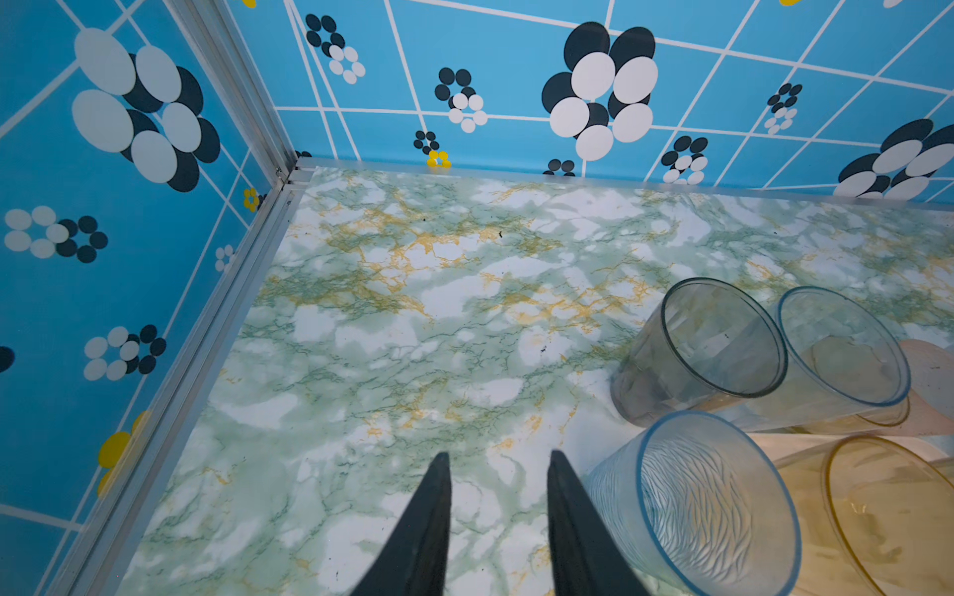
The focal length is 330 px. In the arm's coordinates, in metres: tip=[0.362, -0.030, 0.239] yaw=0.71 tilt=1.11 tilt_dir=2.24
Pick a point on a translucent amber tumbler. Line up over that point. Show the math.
Translucent amber tumbler: at (872, 499)
Spot straight below the gripper: (473, 518)
Gap right in the picture ≈ 0.250 m
Gap up in the picture ≈ 0.000 m
Picture right, in the arm's axes = (cos(yaw), sin(yaw)) = (cos(0.71), sin(0.71)) = (0.758, 0.652)
Picture up, in the arm's axes = (-sin(yaw), cos(yaw)) = (-0.652, 0.758)
Move = gap right * picture right + gap up * picture up = 0.250 * (0.758, 0.652) + 0.000 * (-0.652, 0.758) = (0.190, 0.163) m
Target = tip + move = (0.362, -0.030) + (0.190, 0.163) = (0.552, 0.133) m
Distance to move = sqrt(0.190^2 + 0.163^2) = 0.250 m
Lined up before the move (within 0.02 m)? 0.250 >= 0.02, so no
